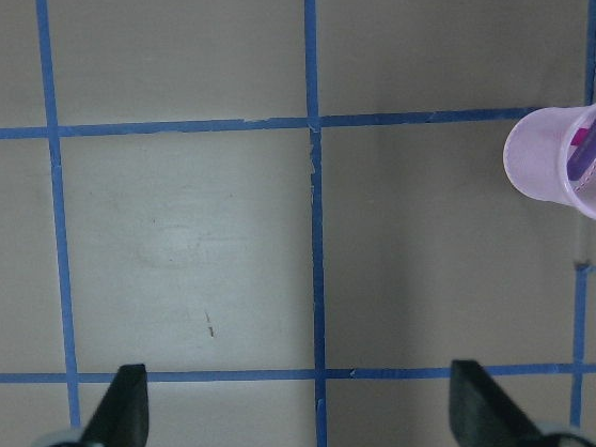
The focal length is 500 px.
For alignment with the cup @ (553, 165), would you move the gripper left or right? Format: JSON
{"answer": "right"}

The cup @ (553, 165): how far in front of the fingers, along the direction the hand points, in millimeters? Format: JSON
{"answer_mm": 209}

